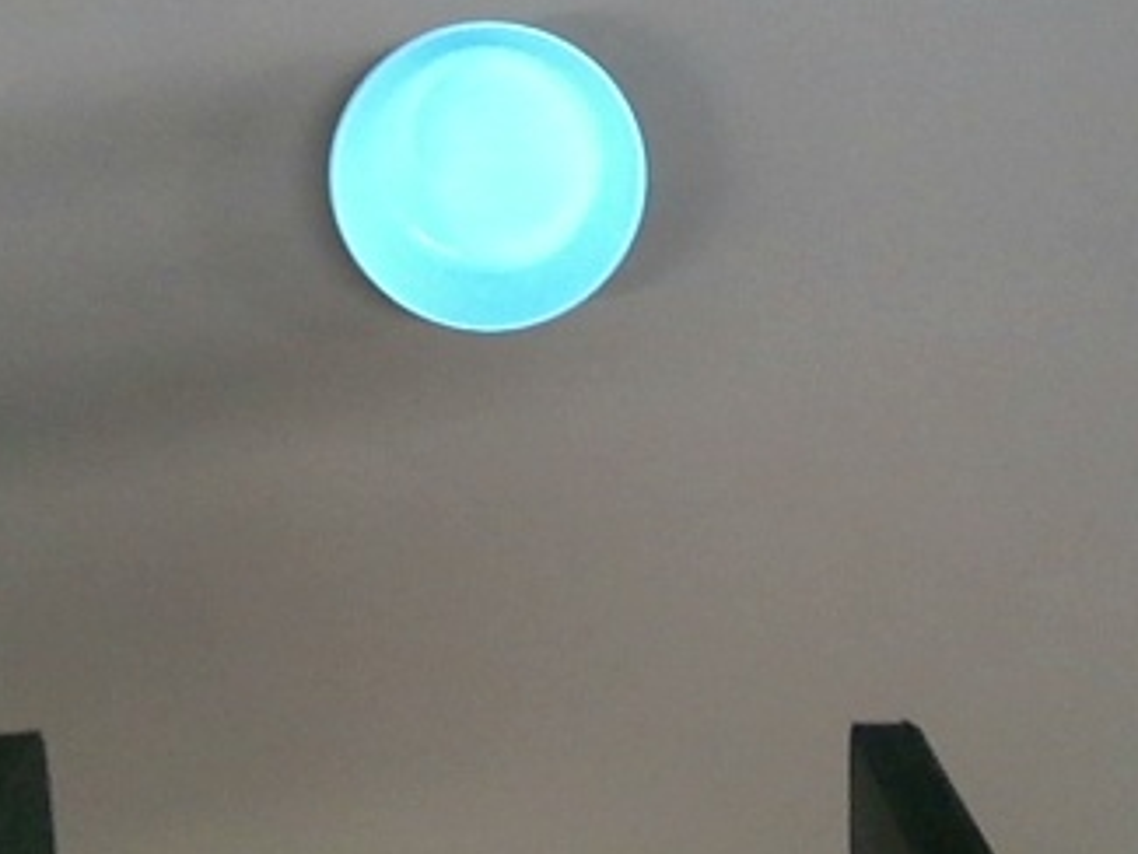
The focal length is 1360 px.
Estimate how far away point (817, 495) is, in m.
0.604
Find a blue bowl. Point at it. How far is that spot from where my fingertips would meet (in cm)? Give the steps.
Where the fingertips would meet: pixel (451, 750), depth ~ 16.4 cm
Blue bowl: pixel (488, 166), depth ~ 55.5 cm
Ahead = object depth - fingertip depth = 55.5 - 16.4 = 39.1 cm
Right of the fingertips ~ -1.1 cm
Down from the fingertips ~ -9.7 cm
Distance = sqrt(ahead**2 + right**2 + down**2) = sqrt(39.1**2 + (-1.1)**2 + (-9.7)**2) = 40.3 cm
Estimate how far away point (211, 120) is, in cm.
55.3
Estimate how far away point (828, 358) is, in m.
0.587
